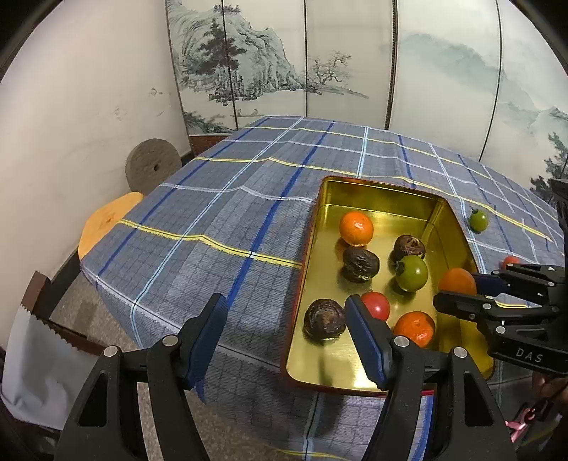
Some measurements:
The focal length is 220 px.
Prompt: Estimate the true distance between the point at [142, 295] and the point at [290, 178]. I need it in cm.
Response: 28.2 cm

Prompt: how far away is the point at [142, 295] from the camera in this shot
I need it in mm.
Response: 204 mm

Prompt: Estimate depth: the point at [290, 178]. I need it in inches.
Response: 14.0 in

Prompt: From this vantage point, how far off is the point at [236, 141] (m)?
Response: 0.498 m

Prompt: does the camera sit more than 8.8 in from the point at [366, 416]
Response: No

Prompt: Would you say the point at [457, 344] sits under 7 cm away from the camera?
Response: No

